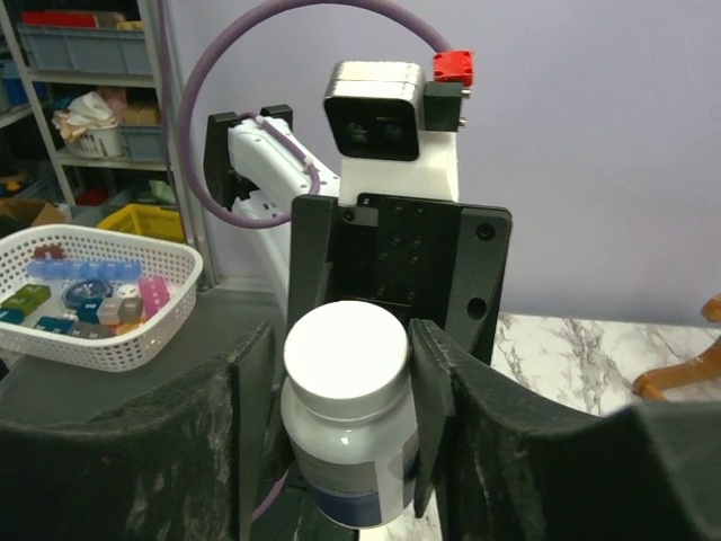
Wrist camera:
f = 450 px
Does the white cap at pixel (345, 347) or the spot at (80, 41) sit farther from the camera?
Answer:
The spot at (80, 41)
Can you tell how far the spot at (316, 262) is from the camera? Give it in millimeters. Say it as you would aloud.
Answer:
Two hundred millimetres
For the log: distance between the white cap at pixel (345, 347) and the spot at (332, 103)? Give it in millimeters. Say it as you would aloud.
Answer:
One hundred eight millimetres
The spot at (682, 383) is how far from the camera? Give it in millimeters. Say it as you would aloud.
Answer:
Six hundred forty-six millimetres
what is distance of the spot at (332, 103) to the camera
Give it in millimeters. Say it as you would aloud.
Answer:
One hundred eighty-seven millimetres
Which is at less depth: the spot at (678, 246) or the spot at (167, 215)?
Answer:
The spot at (678, 246)
